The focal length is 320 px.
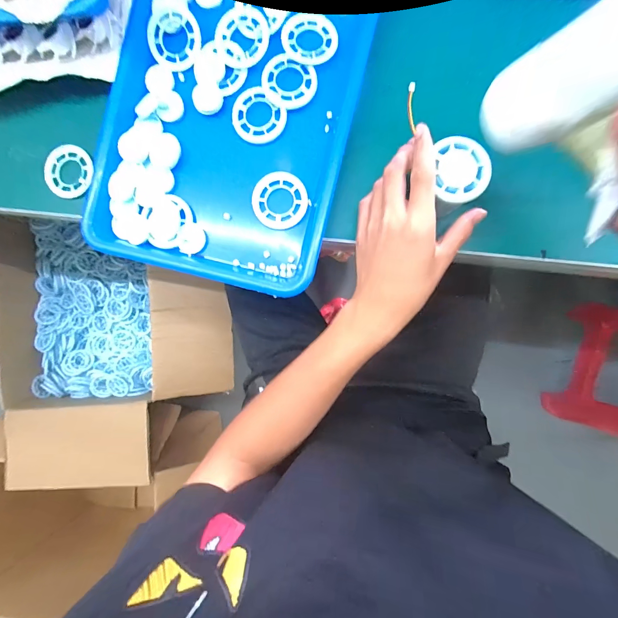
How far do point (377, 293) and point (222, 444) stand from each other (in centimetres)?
23.2

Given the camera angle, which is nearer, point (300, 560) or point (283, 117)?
point (300, 560)

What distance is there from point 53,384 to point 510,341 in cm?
136.5

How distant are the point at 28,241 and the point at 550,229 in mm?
1059

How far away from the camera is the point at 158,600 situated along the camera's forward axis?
206 mm

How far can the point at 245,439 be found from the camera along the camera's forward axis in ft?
1.090

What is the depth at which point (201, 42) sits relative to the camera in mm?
341

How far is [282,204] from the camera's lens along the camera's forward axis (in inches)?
13.32

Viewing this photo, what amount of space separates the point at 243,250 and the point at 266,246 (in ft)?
0.082

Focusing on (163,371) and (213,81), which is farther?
(163,371)

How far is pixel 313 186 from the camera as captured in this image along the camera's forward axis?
0.337m

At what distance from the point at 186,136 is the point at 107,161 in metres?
0.088

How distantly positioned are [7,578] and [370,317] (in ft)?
4.038

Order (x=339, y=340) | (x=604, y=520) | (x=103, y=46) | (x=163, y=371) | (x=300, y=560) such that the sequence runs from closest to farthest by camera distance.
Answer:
(x=300, y=560) < (x=339, y=340) < (x=103, y=46) < (x=163, y=371) < (x=604, y=520)

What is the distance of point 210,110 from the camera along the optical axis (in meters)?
0.342

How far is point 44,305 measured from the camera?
0.796m

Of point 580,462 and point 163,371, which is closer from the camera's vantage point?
point 163,371

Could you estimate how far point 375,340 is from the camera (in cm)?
29.1

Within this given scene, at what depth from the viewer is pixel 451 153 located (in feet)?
0.915

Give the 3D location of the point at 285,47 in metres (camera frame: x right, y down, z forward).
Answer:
(-0.025, -0.273, 0.332)

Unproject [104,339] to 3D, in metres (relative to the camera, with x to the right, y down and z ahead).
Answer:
(-0.545, 0.082, 0.831)

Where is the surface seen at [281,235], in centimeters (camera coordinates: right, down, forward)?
(-3.0, -7.9, 34.0)

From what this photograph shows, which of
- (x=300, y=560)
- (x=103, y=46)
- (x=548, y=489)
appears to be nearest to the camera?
(x=300, y=560)
